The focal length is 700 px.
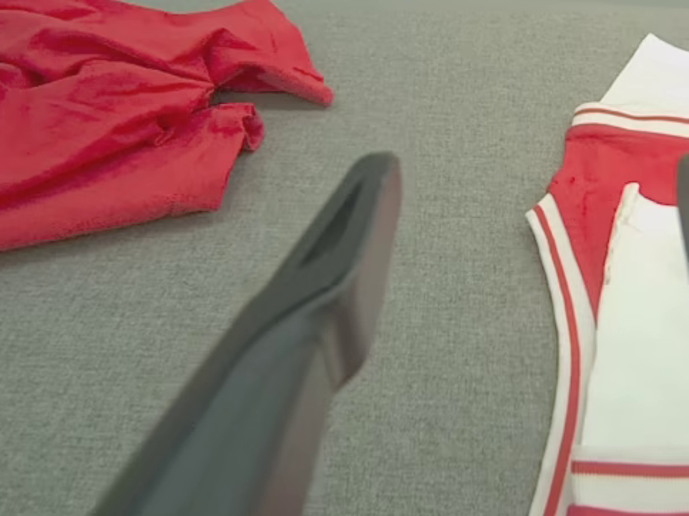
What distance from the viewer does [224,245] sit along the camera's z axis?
0.309 meters

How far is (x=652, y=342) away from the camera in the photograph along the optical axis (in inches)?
9.49

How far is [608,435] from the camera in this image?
8.68 inches

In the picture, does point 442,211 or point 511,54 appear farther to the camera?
point 511,54

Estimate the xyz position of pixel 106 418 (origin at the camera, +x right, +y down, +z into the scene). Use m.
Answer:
(-0.076, 0.051, 0.263)

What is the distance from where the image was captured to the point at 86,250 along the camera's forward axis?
1.033ft

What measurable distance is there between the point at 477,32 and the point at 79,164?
0.251 metres

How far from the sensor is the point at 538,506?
22.3 cm

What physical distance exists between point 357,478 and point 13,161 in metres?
0.196

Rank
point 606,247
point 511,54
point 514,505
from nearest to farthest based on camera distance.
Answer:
point 514,505, point 606,247, point 511,54

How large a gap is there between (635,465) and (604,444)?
1.1 cm

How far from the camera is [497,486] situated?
0.232m

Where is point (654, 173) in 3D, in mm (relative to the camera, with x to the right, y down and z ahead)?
(142, -37, 302)

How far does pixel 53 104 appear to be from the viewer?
33.6 centimetres

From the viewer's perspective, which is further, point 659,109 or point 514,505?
point 659,109

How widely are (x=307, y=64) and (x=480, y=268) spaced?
0.178 meters

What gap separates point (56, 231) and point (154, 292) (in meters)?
0.049

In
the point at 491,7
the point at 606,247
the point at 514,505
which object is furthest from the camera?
the point at 491,7

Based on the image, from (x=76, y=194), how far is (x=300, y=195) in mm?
89

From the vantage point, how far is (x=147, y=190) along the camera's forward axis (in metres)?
0.311

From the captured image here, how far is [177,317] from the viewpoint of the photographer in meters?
0.286

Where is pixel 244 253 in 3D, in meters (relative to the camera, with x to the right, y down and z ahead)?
(-0.039, -0.003, 0.305)
